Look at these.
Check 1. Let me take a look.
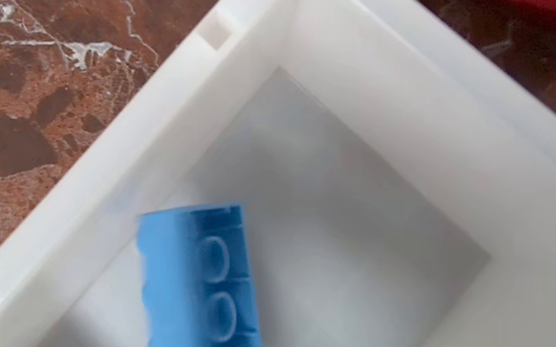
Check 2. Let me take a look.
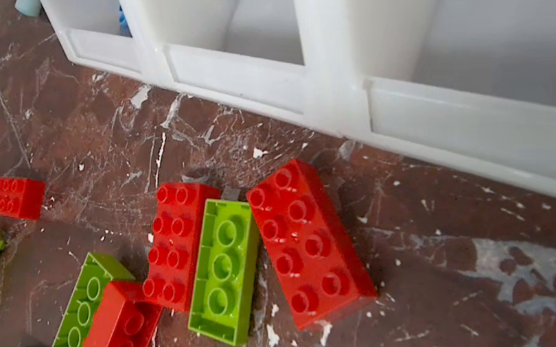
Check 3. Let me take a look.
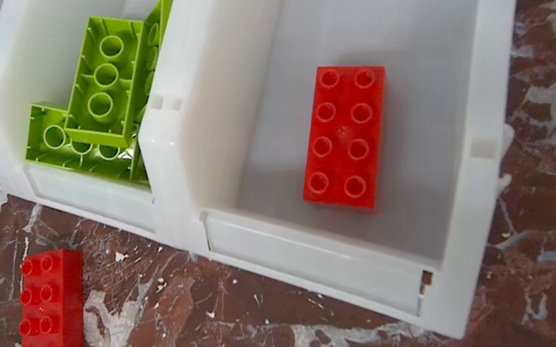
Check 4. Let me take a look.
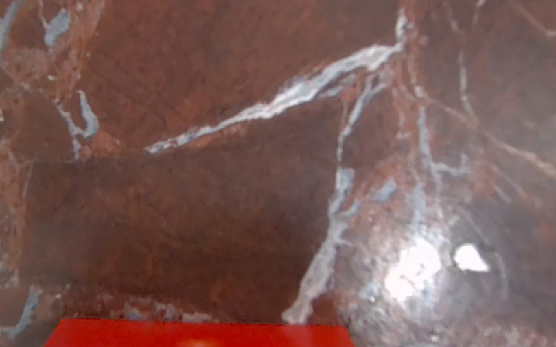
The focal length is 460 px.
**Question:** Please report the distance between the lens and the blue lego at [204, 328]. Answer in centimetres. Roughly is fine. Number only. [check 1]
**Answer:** 13

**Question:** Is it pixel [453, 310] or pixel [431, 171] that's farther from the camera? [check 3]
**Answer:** pixel [431, 171]

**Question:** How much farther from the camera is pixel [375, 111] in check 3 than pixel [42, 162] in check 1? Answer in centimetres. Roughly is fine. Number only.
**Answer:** 5

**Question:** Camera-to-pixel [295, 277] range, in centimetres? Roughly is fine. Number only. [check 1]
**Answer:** 17

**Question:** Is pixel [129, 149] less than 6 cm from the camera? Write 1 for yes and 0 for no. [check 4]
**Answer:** 0

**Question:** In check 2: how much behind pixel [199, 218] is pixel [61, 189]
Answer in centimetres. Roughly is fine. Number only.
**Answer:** 11

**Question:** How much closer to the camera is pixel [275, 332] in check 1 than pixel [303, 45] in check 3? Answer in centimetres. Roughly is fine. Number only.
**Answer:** 9

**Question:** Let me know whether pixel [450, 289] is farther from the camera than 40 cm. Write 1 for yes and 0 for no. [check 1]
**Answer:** 0

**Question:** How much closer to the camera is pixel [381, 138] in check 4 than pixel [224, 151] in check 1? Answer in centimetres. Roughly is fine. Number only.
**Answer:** 7

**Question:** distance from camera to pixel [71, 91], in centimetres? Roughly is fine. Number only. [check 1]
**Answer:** 18

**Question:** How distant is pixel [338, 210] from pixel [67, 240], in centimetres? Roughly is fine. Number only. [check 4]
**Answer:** 6

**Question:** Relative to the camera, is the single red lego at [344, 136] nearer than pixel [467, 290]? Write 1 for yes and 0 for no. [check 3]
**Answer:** 0

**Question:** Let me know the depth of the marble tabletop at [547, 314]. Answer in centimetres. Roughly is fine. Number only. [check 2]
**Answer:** 18

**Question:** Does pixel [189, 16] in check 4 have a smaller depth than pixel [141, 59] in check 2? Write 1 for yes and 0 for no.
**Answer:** 1

